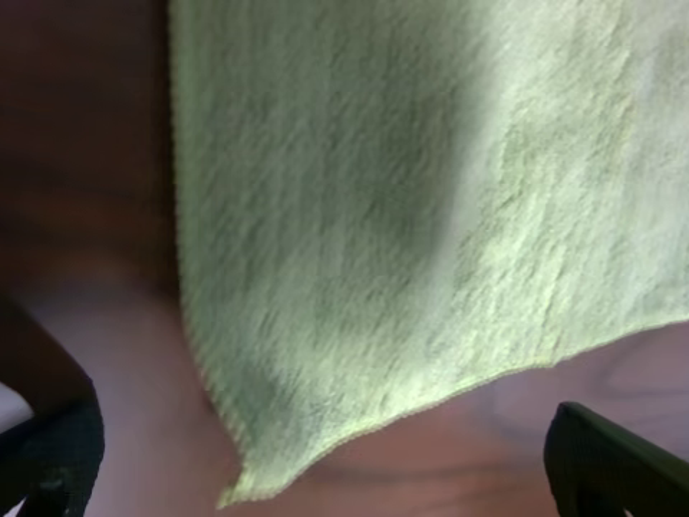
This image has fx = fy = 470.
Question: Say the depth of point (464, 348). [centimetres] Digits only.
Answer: 16.5

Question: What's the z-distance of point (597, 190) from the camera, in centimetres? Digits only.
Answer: 18.3

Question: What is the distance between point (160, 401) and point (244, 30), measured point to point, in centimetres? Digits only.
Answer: 8.2

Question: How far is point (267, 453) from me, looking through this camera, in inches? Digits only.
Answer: 4.8

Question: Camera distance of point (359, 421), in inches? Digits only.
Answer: 5.5

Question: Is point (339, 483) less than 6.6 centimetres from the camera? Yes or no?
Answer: no

